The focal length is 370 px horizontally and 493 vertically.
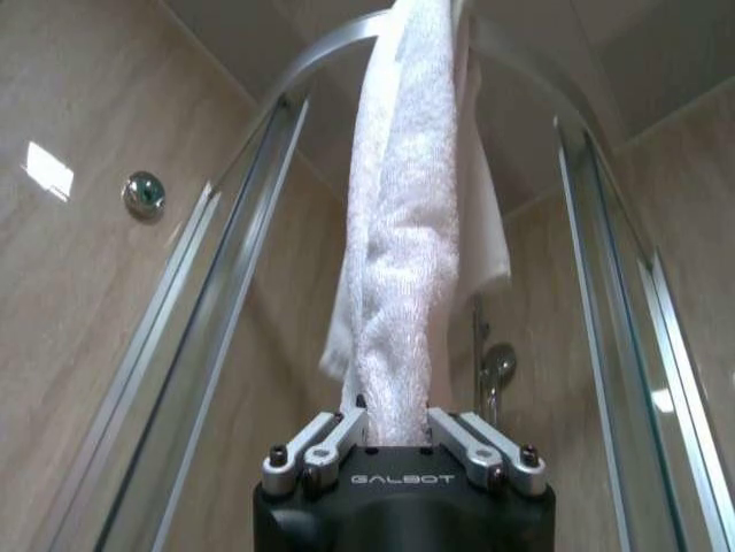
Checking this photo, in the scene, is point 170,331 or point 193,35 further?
point 193,35

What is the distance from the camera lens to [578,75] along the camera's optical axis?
3.336ft

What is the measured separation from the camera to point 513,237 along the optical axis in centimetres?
131.3

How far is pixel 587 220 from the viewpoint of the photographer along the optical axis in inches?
25.27

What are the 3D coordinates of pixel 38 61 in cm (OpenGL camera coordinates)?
(-76.6, 37.9, -85.5)

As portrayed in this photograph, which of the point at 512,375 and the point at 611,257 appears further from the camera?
the point at 512,375

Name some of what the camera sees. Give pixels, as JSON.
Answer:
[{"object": "towel", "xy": [401, 230]}]

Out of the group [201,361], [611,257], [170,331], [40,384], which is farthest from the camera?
[170,331]

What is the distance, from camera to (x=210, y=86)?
1172mm

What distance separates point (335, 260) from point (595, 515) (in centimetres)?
94.5

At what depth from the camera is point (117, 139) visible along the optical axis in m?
0.934

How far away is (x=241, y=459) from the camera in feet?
3.108

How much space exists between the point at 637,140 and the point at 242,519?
1.347 m

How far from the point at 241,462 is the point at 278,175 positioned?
0.582 metres

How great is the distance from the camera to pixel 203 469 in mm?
864

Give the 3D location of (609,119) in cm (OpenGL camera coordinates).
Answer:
(69.0, 35.5, -108.0)

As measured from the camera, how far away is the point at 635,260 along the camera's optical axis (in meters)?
0.846

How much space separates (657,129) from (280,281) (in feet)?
3.804
